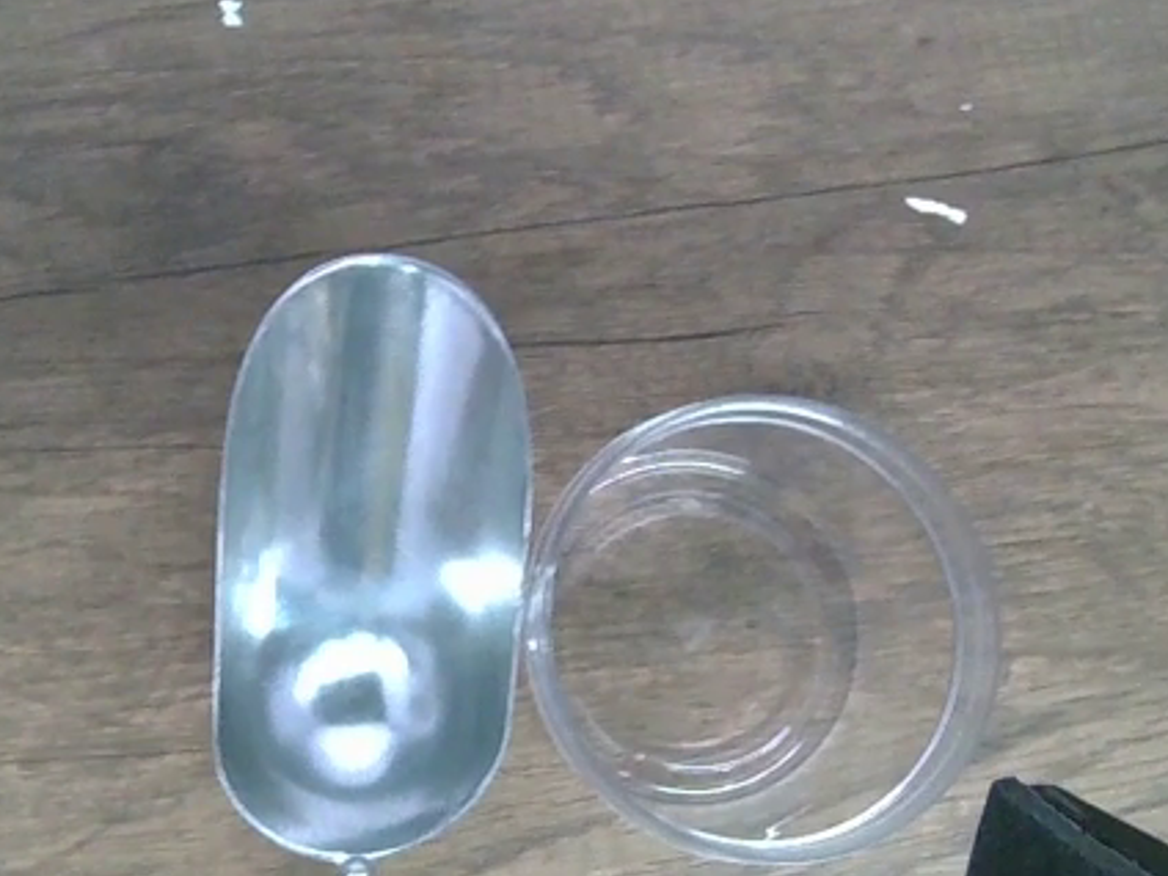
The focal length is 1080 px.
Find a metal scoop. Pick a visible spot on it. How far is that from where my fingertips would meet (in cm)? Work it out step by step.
Where the fingertips would meet: pixel (475, 854), depth ~ 9.5 cm
Metal scoop: pixel (376, 491), depth ~ 19.6 cm
Ahead = object depth - fingertip depth = 19.6 - 9.5 = 10.1 cm
Right of the fingertips ~ -1.7 cm
Down from the fingertips ~ -2.9 cm
Straight-line distance = sqrt(ahead**2 + right**2 + down**2) = sqrt(10.1**2 + (-1.7)**2 + (-2.9)**2) = 10.6 cm
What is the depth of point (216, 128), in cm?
26.6
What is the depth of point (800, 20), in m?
0.274
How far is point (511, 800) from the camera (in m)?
0.241
